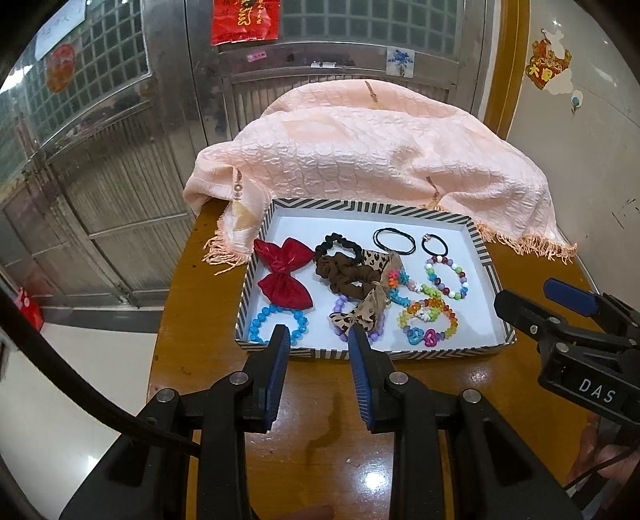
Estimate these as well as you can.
please estimate depth for the peach cloth Answer: Approx. 35.5 centimeters.
I'm curious how long the brown scrunchie is. Answer: Approx. 7.6 centimeters.
